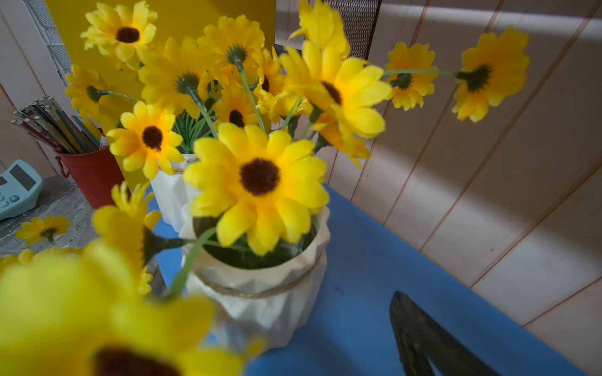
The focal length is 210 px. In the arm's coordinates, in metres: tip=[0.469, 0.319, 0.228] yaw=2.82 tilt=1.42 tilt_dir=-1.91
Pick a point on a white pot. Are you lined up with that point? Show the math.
White pot: at (272, 310)
Going straight down, the gripper lands at: (290, 305)
Offset right in the picture ≈ -0.008 m
Offset up in the picture ≈ 0.004 m
Picture right, in the arm's axes = (cos(yaw), sin(yaw)) = (cos(2.82), sin(2.82)) = (-0.949, 0.316)
Picture up, in the arm's axes = (-sin(yaw), cos(yaw)) = (-0.316, -0.949)
Move = offset right · picture right + offset up · picture up = -0.008 · (-0.949, 0.316) + 0.004 · (-0.316, -0.949) = (0.006, -0.006) m
New position = tip + move = (0.469, 0.319) + (0.006, -0.006) = (0.475, 0.313) m
Length of the move = √(0.006² + (-0.006)²) = 0.008 m
Lined up (within 0.02 m)? 0.008 < 0.02, so yes
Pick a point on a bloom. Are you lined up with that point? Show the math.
Bloom: at (492, 76)
Going straight down, the gripper lands at: (290, 305)
Offset right in the picture ≈ 0.095 m
Offset up in the picture ≈ 0.069 m
Picture right, in the arm's axes = (cos(yaw), sin(yaw)) = (cos(2.82), sin(2.82)) = (-0.949, 0.316)
Picture up, in the arm's axes = (-sin(yaw), cos(yaw)) = (-0.316, -0.949)
Move = offset right · picture right + offset up · picture up = 0.095 · (-0.949, 0.316) + 0.069 · (-0.316, -0.949) = (-0.112, -0.035) m
New position = tip + move = (0.469, 0.319) + (-0.112, -0.035) = (0.357, 0.284) m
Length of the move = √((-0.112)² + (-0.035)²) = 0.117 m
Lined up (within 0.02 m)? 0.117 ≥ 0.02, so no
